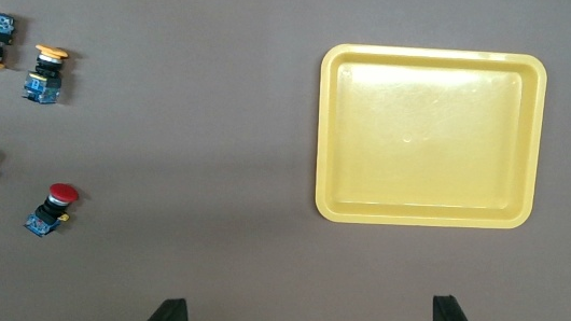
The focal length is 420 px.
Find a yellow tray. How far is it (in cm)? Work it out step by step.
Position in the image: (428, 142)
Opposite edges: (319, 131), (537, 143)
Size in pixels = √((537 - 319)² + (143 - 131)²) = 218 px
True size ≈ 32.7 cm
Depth = focal length × true size / size in pixels = 420 × 32.7 / 218 = 63.0 cm
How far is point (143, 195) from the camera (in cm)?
64.4
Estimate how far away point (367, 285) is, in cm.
67.3
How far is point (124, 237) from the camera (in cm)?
65.3
